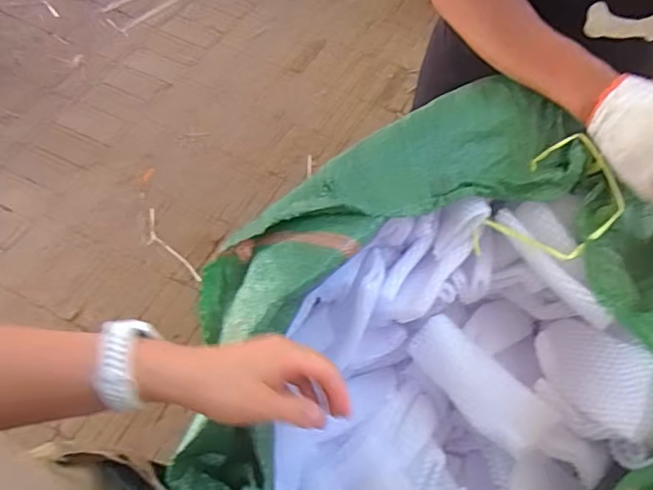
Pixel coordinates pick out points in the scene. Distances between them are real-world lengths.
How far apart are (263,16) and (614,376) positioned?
6.806 ft

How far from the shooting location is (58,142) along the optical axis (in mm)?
1784

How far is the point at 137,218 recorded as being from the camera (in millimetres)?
1663

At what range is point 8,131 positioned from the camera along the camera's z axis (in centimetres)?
179.0

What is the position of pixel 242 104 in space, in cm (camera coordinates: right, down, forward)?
(-29.2, -49.7, 194.3)

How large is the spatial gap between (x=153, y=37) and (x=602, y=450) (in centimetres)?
202.9

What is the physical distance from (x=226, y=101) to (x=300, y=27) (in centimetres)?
51.4

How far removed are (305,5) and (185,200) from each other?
3.630ft

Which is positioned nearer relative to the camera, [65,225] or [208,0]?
[65,225]

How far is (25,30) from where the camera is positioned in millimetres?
1933

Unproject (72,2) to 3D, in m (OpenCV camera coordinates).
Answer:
(-0.914, -0.878, 2.044)

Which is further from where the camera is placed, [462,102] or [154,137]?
[154,137]

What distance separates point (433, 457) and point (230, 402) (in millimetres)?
256

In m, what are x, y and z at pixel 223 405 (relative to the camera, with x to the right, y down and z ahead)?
(-0.069, 0.109, 0.377)

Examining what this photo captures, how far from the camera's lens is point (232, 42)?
2.096 m

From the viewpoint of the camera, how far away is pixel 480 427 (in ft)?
1.771

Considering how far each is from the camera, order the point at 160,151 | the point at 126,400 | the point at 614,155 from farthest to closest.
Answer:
the point at 160,151 → the point at 614,155 → the point at 126,400

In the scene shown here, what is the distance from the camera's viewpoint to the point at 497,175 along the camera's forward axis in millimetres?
602

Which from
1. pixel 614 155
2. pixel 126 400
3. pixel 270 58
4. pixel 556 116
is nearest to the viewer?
pixel 126 400

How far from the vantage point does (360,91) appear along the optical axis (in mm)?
2021

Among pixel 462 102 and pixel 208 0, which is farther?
pixel 208 0

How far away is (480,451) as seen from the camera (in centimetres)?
59.0

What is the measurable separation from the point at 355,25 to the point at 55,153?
1248 mm
